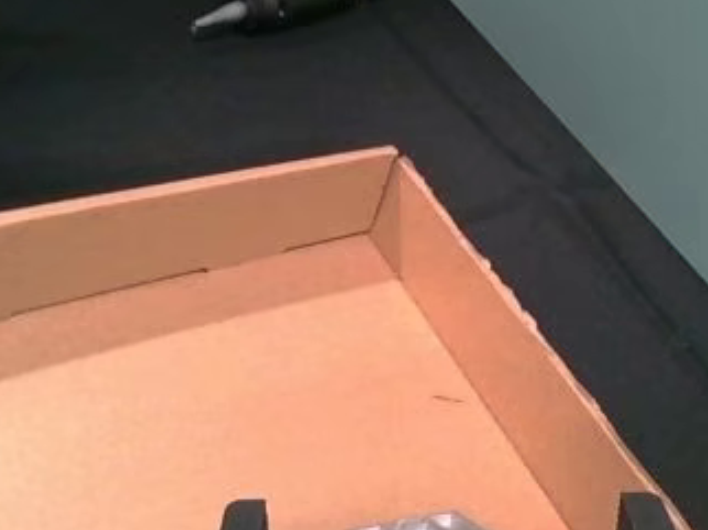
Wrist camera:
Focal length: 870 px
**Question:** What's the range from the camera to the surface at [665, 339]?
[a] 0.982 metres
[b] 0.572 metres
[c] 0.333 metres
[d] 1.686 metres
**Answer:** c

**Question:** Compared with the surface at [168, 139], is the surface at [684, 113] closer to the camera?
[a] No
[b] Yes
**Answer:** a

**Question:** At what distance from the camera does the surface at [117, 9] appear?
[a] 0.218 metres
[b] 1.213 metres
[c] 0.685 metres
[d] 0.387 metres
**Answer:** d

